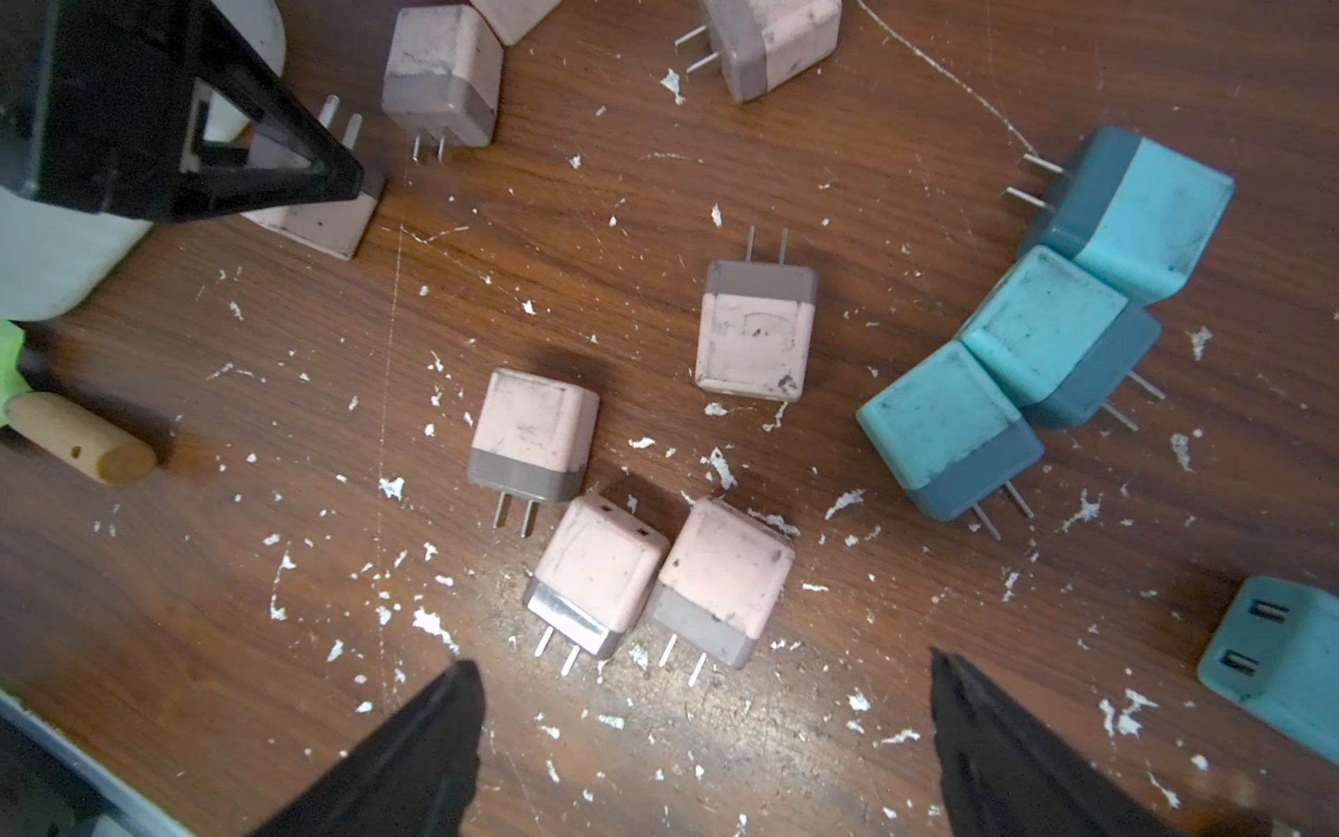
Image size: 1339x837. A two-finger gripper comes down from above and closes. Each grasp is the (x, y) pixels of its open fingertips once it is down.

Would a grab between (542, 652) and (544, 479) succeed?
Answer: No

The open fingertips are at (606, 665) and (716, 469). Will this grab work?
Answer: Yes

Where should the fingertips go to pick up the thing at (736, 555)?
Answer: [[663, 490], [664, 647]]

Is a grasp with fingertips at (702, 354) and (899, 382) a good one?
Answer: No

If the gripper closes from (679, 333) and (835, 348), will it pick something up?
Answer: Yes

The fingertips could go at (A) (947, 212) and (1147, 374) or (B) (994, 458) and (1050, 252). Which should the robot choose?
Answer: A

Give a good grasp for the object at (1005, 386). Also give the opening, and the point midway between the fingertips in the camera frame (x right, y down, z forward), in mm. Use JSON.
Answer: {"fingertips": [[941, 295], [1115, 407]], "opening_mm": 70, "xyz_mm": [126, -25, 174]}

